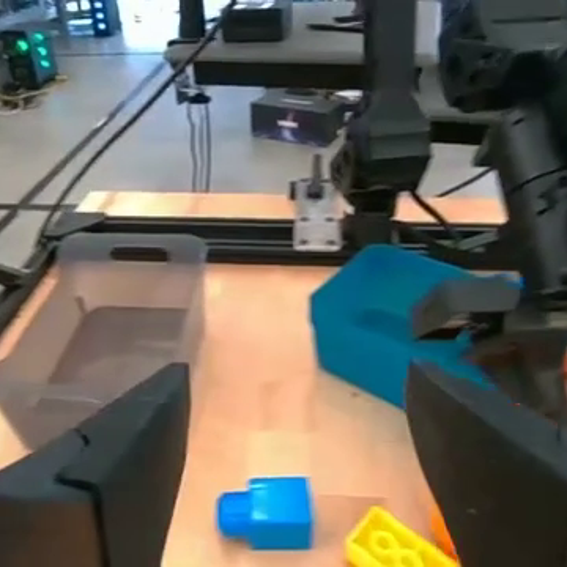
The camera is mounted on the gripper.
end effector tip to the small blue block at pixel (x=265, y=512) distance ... 8.9 inches
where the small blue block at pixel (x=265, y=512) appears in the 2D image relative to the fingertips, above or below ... below
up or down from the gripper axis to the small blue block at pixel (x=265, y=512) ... down
